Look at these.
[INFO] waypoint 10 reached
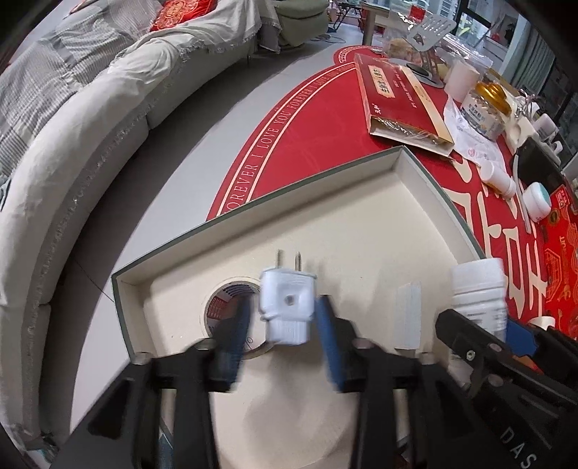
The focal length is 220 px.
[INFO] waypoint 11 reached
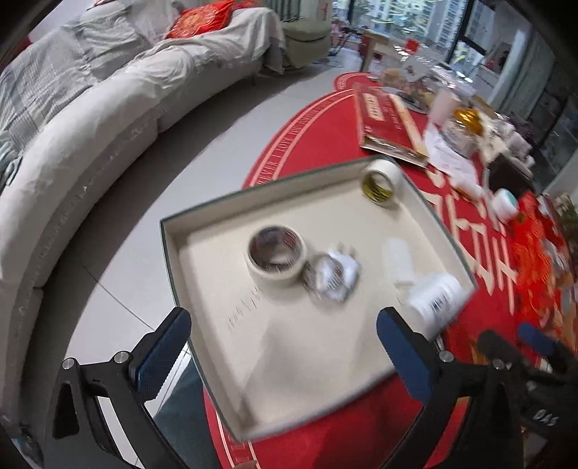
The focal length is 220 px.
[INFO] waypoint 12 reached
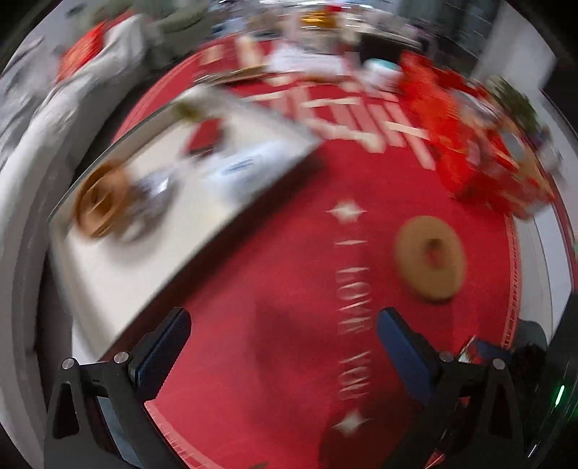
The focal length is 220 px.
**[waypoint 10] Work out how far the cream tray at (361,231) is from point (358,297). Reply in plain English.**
They're about 5.7 centimeters apart.

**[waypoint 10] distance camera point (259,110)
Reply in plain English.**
It's about 89.2 centimeters away.

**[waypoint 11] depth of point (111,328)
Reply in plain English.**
It's roughly 53.1 centimeters from the lens.

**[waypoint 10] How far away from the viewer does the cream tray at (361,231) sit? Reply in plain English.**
It's 18.1 centimeters away.

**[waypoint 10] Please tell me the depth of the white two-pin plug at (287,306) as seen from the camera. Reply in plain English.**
The white two-pin plug at (287,306) sits about 11.0 centimeters away.

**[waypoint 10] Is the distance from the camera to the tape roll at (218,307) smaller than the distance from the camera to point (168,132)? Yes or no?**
Yes

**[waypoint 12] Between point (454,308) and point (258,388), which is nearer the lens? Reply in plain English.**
That would be point (258,388).

